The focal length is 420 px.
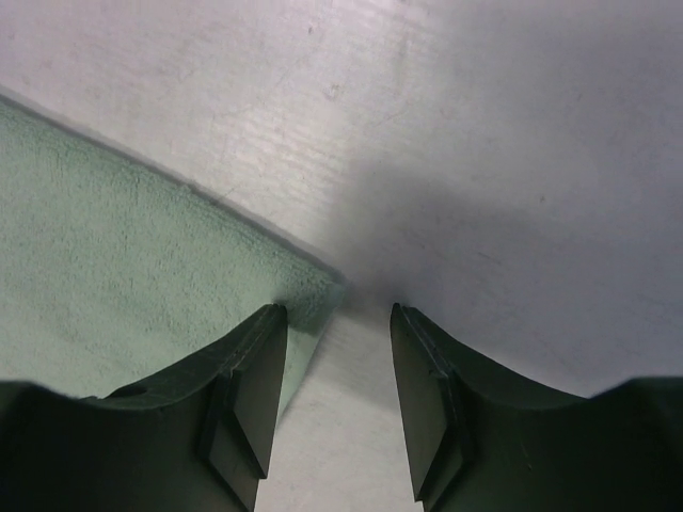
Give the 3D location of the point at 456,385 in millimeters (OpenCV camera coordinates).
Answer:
(21, 24, 76)

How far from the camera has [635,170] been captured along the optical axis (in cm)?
10.9

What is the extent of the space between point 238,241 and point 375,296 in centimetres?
5.4

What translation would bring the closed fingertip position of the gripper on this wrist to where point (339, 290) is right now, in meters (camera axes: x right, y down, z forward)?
(0.003, -0.006, 0.004)

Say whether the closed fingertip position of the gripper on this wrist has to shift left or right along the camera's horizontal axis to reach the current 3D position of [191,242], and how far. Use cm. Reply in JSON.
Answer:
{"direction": "left", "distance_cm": 5.4}

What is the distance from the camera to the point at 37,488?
0.03 metres

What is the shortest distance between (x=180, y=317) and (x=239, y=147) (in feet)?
0.28

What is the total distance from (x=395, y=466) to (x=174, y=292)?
0.413ft

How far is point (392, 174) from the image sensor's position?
12.8 cm

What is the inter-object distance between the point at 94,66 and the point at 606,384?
20.3cm

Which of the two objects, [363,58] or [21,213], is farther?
[21,213]

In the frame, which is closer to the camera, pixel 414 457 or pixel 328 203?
pixel 414 457

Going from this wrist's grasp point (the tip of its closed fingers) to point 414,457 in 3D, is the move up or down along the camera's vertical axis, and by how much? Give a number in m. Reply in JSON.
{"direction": "down", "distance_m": 0.034}

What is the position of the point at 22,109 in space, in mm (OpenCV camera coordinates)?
(-119, -55, 156)

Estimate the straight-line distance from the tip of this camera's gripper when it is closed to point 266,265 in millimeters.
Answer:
30

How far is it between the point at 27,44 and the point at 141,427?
0.520 feet

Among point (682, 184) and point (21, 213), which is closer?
point (682, 184)

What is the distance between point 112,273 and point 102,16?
0.335ft

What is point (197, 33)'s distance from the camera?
12.4 centimetres

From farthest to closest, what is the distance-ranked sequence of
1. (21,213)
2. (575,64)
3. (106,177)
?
1. (21,213)
2. (106,177)
3. (575,64)

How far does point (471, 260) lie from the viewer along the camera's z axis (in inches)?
5.26

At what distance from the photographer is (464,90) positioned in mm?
111

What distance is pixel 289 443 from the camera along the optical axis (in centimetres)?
20.5

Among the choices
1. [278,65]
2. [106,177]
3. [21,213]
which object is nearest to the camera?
[278,65]

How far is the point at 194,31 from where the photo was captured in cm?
12.4

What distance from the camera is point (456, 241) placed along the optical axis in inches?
5.19

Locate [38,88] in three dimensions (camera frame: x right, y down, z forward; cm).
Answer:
(-10.8, -6.0, 14.9)
